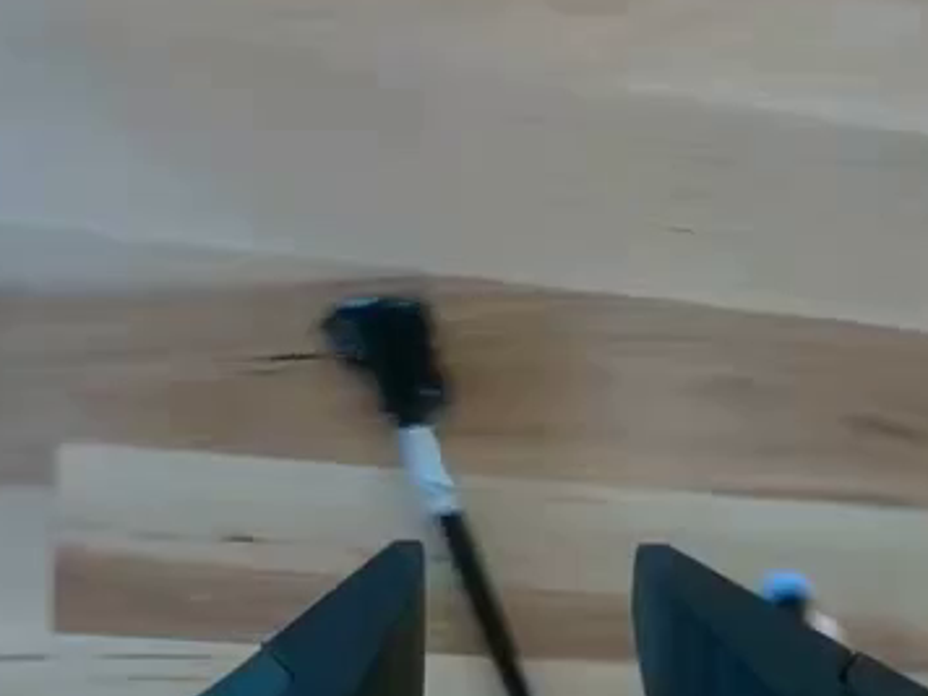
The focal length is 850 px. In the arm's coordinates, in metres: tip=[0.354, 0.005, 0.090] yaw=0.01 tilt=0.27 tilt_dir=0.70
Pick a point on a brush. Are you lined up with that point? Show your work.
Brush: at (449, 527)
Spot straight below the gripper: (436, 460)
Offset right in the image ~ 0.003 m
Offset up in the image ~ -0.016 m
Image right, in the arm's axes = (cos(yaw), sin(yaw)) = (cos(0.01), sin(0.01)) = (1.000, 0.010)
Image up, in the arm's axes = (-sin(yaw), cos(yaw)) = (-0.010, 1.000)
Move = offset right * image right + offset up * image up = 0.003 * (1.000, 0.010) + (-0.016) * (-0.010, 1.000) = (0.003, -0.016) m
Target = tip + move = (0.354, 0.005) + (0.003, -0.016) = (0.357, -0.011) m
Length of the move = sqrt(0.003**2 + (-0.016)**2) = 0.016 m
Lined up (within 0.02 m)? 0.016 < 0.02, so yes
